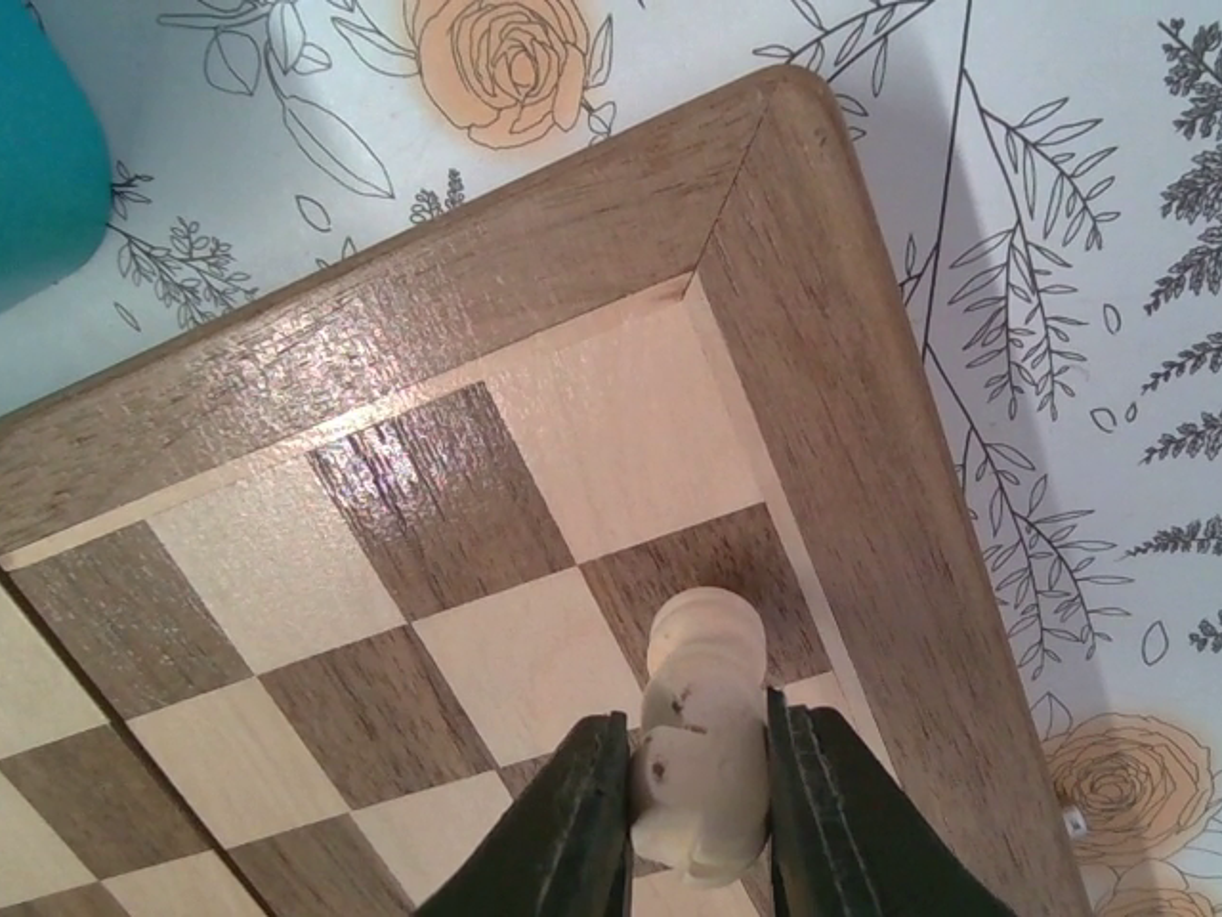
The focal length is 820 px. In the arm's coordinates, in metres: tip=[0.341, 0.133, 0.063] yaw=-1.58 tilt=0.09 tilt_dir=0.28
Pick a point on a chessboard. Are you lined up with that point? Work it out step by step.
Chessboard: pixel (325, 545)
Where the gripper would land: (713, 757)
Error right in the picture ≈ -0.060 m
Error up in the picture ≈ 0.011 m
Picture right, in the arm's axes = (cos(yaw), sin(yaw)) = (cos(-1.58), sin(-1.58)) = (-0.009, -1.000)
Picture up, in the arm's axes = (-sin(yaw), cos(yaw)) = (1.000, -0.009)
Move = error right · picture right + error up · picture up = -0.060 · (-0.009, -1.000) + 0.011 · (1.000, -0.009) = (0.012, 0.060) m
Target = tip + move = (0.341, 0.133) + (0.012, 0.060) = (0.353, 0.193) m
Length of the move = √(0.012² + 0.060²) = 0.061 m
Lined up (within 0.02 m)? 0.061 ≥ 0.02, so no
